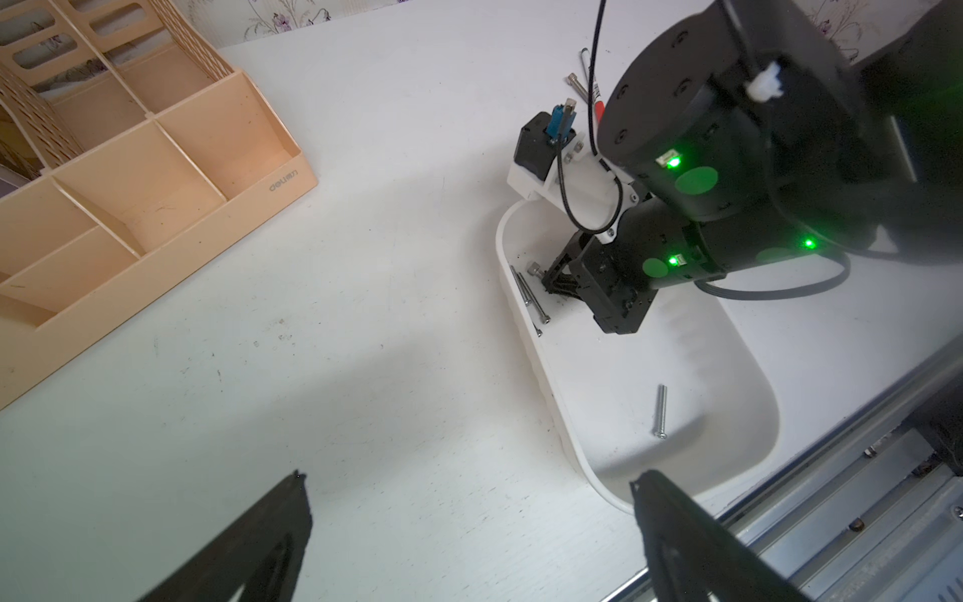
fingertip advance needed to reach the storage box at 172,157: 0.26 meters.
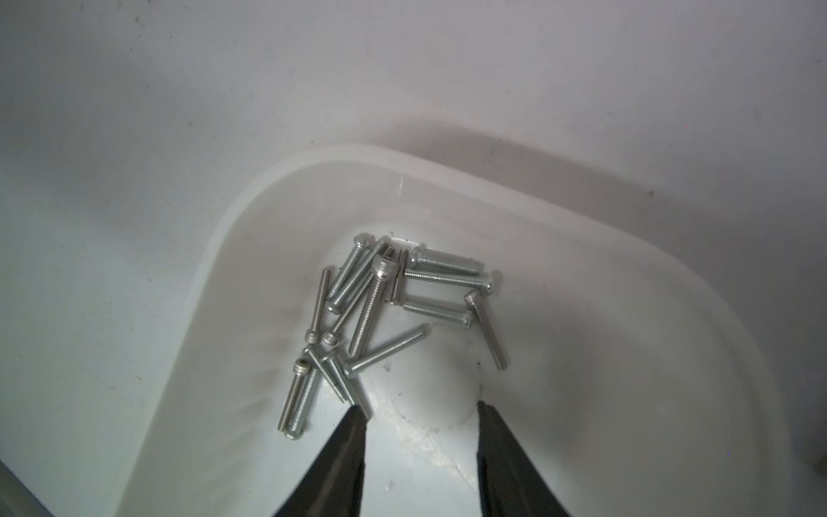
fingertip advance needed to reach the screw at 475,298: 0.05 meters.
